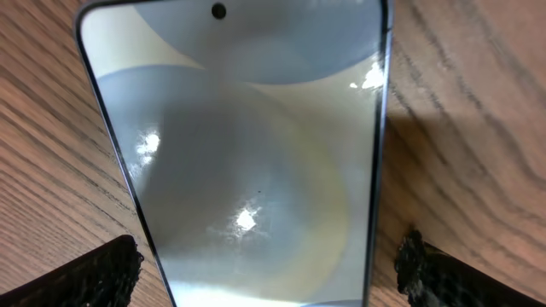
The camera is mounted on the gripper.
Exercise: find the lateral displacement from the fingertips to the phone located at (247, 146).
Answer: Looks like 6 millimetres to the left.
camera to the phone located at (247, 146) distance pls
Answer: The phone located at (247, 146) sits about 77 millimetres away.
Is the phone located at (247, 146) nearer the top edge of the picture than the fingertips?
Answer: Yes.
